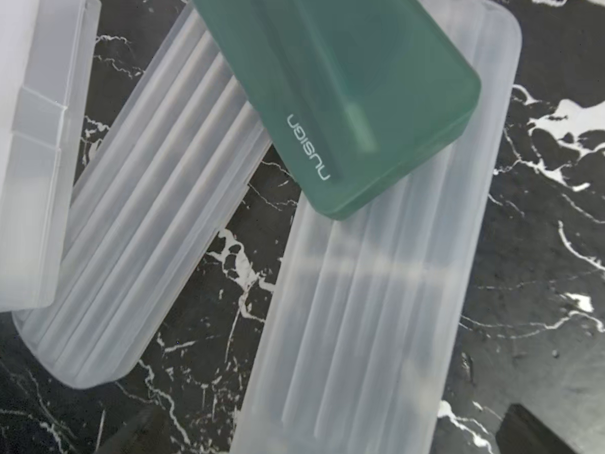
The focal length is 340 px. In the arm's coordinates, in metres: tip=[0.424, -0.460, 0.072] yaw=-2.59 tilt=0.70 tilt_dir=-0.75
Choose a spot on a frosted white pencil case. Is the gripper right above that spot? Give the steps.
Frosted white pencil case: at (362, 345)
Spot straight below the gripper: (365, 382)
Offset right in the picture ~ -0.001 m
Offset up in the picture ~ 0.014 m
Picture right, in the arm's axes = (cos(yaw), sin(yaw)) = (cos(-2.59), sin(-2.59)) = (-0.852, -0.524)
Picture up, in the arm's axes = (-sin(yaw), cos(yaw)) = (0.524, -0.852)
Move = offset right * picture right + offset up * picture up = -0.001 * (-0.852, -0.524) + 0.014 * (0.524, -0.852) = (0.008, -0.011) m
Target = tip + move = (0.424, -0.460) + (0.008, -0.011) = (0.432, -0.471) m
Length of the move = sqrt(0.008**2 + (-0.011)**2) = 0.014 m
Lined up (within 0.02 m)? 0.014 < 0.02, so yes
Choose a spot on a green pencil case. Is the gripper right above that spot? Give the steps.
Green pencil case: at (324, 65)
Spot straight below the gripper: (365, 382)
Offset right in the picture ~ -0.005 m
Offset up in the picture ~ 0.109 m
Picture right, in the arm's axes = (cos(yaw), sin(yaw)) = (cos(-2.59), sin(-2.59)) = (-0.852, -0.524)
Picture up, in the arm's axes = (-sin(yaw), cos(yaw)) = (0.524, -0.852)
Move = offset right * picture right + offset up * picture up = -0.005 * (-0.852, -0.524) + 0.109 * (0.524, -0.852) = (0.061, -0.090) m
Target = tip + move = (0.424, -0.460) + (0.061, -0.090) = (0.485, -0.550) m
Length of the move = sqrt(0.061**2 + (-0.090)**2) = 0.109 m
Lined up (within 0.02 m)? 0.109 >= 0.02, so no
